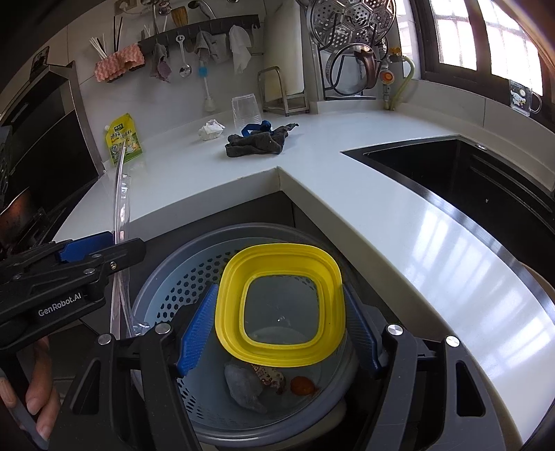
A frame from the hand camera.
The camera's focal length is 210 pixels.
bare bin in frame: No
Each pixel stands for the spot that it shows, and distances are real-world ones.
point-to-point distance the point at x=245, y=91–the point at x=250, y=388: 0.876 m
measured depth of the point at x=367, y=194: 0.188 m
